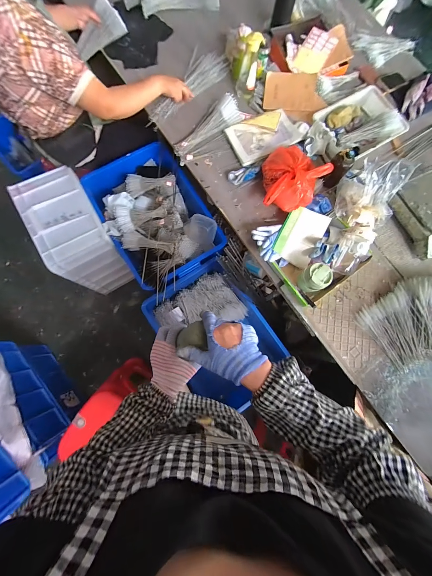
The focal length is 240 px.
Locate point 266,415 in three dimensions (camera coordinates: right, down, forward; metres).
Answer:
(0.083, 0.209, 0.388)

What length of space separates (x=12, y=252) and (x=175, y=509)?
1688 mm

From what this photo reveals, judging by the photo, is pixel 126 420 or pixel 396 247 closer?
pixel 126 420

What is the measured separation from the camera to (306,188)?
0.760m

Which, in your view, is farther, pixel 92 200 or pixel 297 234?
pixel 92 200

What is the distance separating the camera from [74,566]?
17.6cm

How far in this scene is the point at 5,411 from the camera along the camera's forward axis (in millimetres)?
828

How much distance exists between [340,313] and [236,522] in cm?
73.0

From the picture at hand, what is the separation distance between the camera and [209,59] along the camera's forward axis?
3.018 ft

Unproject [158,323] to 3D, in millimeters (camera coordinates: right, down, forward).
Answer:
(-257, 158, 1056)

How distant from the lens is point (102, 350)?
1326 mm

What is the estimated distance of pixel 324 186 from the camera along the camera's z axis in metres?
0.887

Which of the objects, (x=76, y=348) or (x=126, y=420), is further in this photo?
(x=76, y=348)

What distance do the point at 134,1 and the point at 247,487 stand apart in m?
1.562

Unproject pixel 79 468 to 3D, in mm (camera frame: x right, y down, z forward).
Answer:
(-204, 271, 354)

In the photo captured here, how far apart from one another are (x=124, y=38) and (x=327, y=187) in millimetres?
985

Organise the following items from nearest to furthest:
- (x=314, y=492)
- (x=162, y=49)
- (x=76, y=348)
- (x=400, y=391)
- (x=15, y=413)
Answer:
(x=314, y=492) < (x=400, y=391) < (x=15, y=413) < (x=162, y=49) < (x=76, y=348)

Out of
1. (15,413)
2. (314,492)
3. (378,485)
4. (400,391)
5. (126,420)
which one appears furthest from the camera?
(15,413)

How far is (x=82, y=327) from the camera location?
1371 millimetres

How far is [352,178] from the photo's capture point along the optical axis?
0.900m

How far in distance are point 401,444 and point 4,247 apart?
204.8 cm

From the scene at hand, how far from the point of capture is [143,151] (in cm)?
106.6

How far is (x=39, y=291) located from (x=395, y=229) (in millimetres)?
1780
